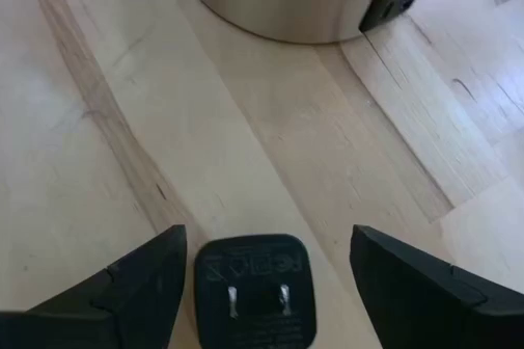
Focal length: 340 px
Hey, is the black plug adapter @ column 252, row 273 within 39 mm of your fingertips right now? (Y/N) Y
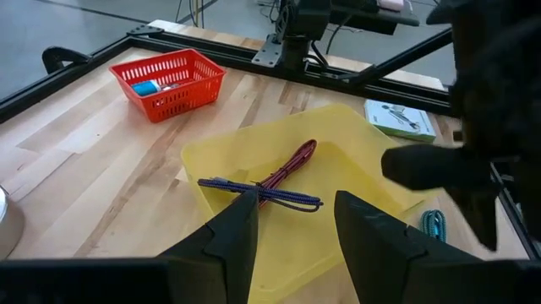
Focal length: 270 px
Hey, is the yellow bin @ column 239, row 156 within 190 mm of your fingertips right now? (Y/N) N
